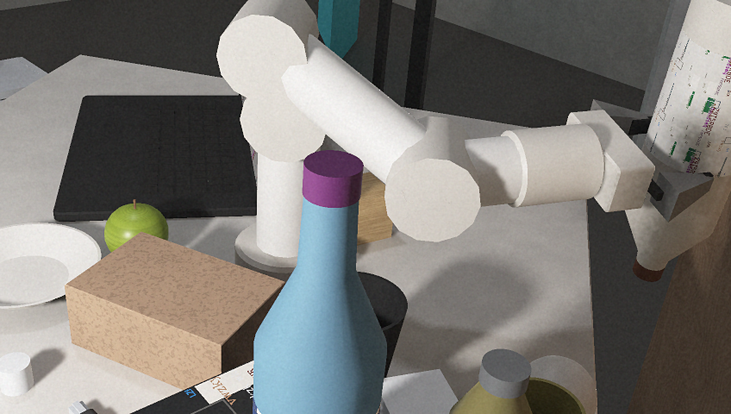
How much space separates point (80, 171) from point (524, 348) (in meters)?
0.56

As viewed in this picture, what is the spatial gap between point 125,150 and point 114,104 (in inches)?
5.87

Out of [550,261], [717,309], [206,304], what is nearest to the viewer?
[206,304]

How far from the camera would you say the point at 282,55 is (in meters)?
0.68

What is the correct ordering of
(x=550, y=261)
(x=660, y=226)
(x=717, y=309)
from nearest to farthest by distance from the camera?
(x=660, y=226) < (x=550, y=261) < (x=717, y=309)

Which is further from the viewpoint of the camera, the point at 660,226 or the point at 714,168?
the point at 660,226

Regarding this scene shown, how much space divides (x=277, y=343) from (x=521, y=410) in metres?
0.16

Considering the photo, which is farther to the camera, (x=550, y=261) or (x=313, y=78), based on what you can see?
(x=550, y=261)

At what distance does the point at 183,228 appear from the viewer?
89.1 cm

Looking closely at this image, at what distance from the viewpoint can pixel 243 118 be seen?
71.0 cm

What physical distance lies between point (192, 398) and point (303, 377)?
6.98 inches

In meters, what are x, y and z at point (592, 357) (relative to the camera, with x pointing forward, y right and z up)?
(0.756, 0.215, -0.143)

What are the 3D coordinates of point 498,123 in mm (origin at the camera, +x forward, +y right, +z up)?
(1223, 204, 128)

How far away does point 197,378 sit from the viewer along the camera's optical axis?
65.8 centimetres

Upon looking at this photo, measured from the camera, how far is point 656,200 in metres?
0.69

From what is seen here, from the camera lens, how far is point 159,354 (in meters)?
0.67

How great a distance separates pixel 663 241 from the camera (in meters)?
0.77

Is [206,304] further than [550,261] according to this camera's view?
No

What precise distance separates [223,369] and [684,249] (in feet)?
1.49

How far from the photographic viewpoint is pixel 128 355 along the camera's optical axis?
26.95 inches

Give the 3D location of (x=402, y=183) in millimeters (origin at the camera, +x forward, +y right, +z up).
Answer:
(643, 30, 19)

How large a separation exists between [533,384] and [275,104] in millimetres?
320

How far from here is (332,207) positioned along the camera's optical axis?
1.290ft
